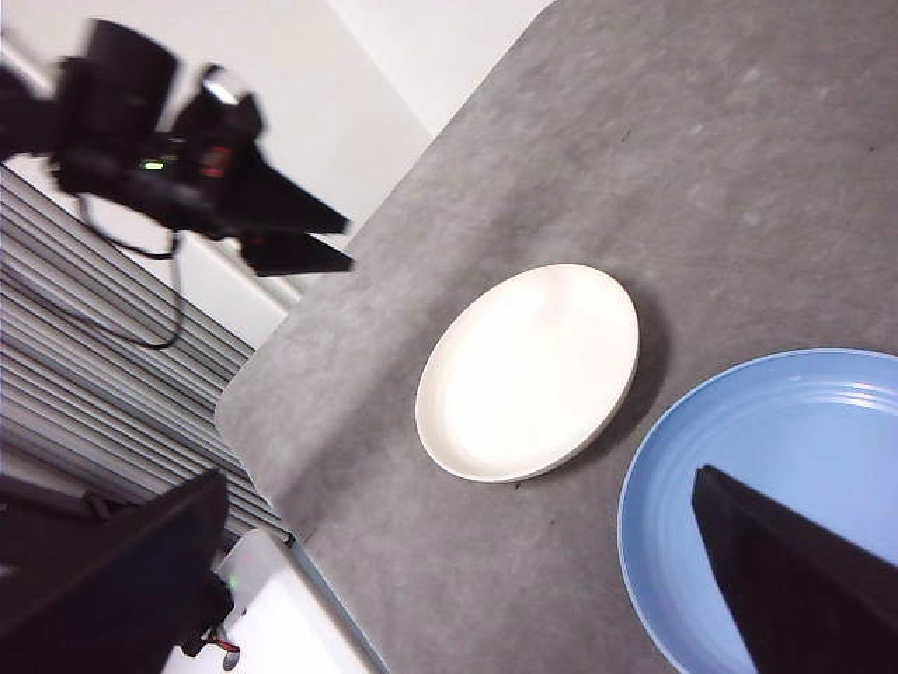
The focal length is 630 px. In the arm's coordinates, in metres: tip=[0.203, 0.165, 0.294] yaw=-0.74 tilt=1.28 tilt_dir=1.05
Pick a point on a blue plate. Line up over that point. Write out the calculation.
Blue plate: at (800, 424)
Where the gripper would land: below the picture
Error right in the picture ≈ 0.056 m
Error up in the picture ≈ 0.158 m
Picture right, in the arm's axes = (cos(yaw), sin(yaw)) = (cos(-0.74), sin(-0.74)) = (0.738, -0.674)
Picture up, in the arm's axes = (-sin(yaw), cos(yaw)) = (0.674, 0.738)
Move = error right × picture right + error up × picture up = 0.056 × (0.738, -0.674) + 0.158 × (0.674, 0.738) = (0.148, 0.079) m
Target = tip + move = (0.203, 0.165) + (0.148, 0.079) = (0.351, 0.244) m
Distance to move = √(0.148² + 0.079²) = 0.168 m
Lined up before the move (within 0.02 m)? 0.168 ≥ 0.02, so no
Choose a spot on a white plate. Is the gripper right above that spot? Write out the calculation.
White plate: at (528, 372)
Where the gripper would land: below the picture
Error right in the picture ≈ -0.105 m
Error up in the picture ≈ 0.284 m
Picture right, in the arm's axes = (cos(yaw), sin(yaw)) = (cos(-0.74), sin(-0.74)) = (0.738, -0.674)
Picture up, in the arm's axes = (-sin(yaw), cos(yaw)) = (0.674, 0.738)
Move = error right × picture right + error up × picture up = -0.105 × (0.738, -0.674) + 0.284 × (0.674, 0.738) = (0.114, 0.280) m
Target = tip + move = (0.203, 0.165) + (0.114, 0.280) = (0.317, 0.445) m
Distance to move = √(0.114² + 0.280²) = 0.302 m
Lined up (within 0.02 m)? 0.302 ≥ 0.02, so no
